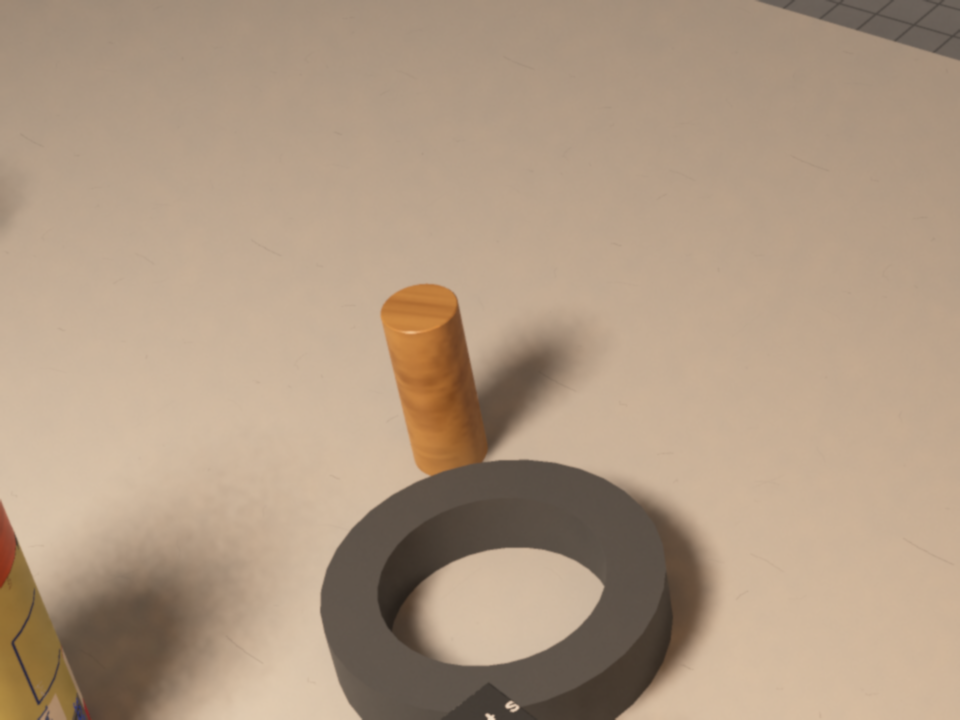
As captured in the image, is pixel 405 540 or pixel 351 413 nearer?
pixel 405 540

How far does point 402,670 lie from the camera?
66.2cm

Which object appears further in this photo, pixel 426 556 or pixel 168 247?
pixel 168 247

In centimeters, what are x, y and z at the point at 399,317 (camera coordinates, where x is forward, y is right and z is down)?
(72.8, -2.8, -1.5)

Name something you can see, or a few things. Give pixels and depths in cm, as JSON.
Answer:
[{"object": "cylinder", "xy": [434, 377], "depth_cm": 73.4}]

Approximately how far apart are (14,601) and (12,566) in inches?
0.41

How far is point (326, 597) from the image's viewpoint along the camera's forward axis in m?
0.693

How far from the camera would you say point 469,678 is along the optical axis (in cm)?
65.5

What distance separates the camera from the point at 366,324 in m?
0.842

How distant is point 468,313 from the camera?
838 mm

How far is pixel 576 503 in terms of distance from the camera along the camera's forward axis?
709 mm

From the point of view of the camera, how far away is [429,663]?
2.175ft

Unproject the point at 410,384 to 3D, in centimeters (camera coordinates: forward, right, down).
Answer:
(73.8, -2.4, 0.9)

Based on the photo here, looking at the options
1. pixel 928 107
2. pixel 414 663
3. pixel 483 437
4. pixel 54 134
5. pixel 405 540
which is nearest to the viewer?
pixel 414 663

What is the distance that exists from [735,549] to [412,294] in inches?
5.63

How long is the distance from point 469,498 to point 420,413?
4.3cm

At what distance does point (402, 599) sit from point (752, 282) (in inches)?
8.06

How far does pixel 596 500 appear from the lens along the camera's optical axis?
70.8 centimetres
